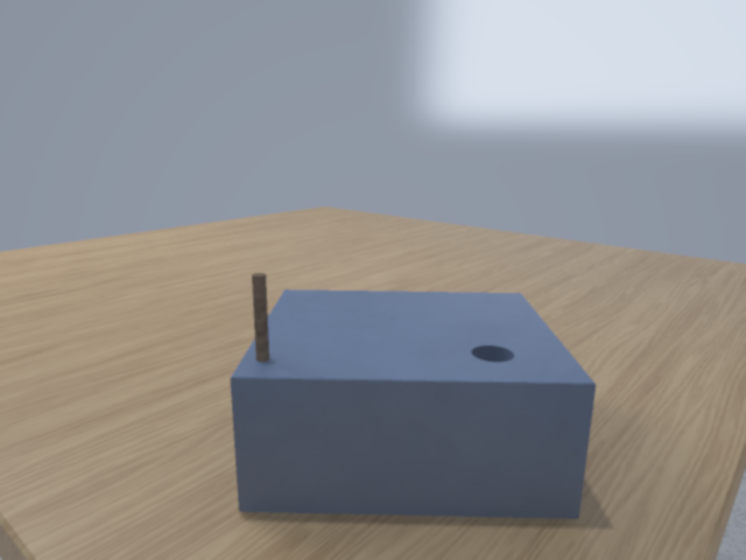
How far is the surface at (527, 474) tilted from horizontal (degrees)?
about 90 degrees

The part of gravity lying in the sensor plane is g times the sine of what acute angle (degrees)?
about 75 degrees

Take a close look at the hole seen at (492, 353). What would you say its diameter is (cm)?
about 2.1 cm

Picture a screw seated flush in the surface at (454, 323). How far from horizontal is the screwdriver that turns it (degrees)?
about 90 degrees

